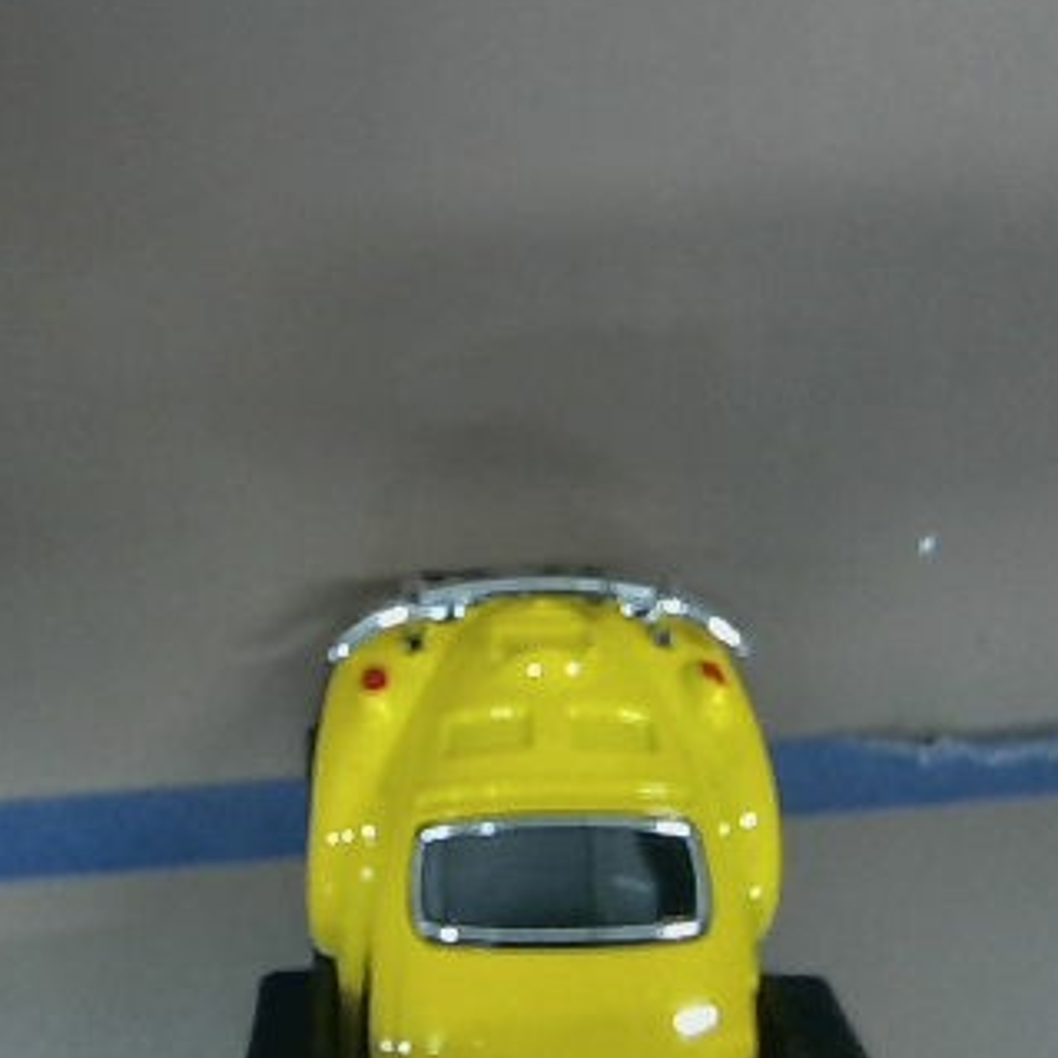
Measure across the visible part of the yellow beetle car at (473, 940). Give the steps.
True size ~ 4.0 cm
Opposite edges: (313, 940), (757, 940)
Size in the image = 757 - 313 = 444 px
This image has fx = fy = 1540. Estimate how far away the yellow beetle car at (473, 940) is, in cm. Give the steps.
Distance from the camera = focal length * true size / size in the image = 1540 * 4.0 / 444 = 13.9 cm
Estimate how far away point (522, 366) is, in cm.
15.9
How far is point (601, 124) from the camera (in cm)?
15.2
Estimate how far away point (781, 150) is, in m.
0.154
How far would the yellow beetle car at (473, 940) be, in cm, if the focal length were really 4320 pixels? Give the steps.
Distance from the camera = focal length * true size / size in the image = 4320 * 4.0 / 444 = 38.9 cm
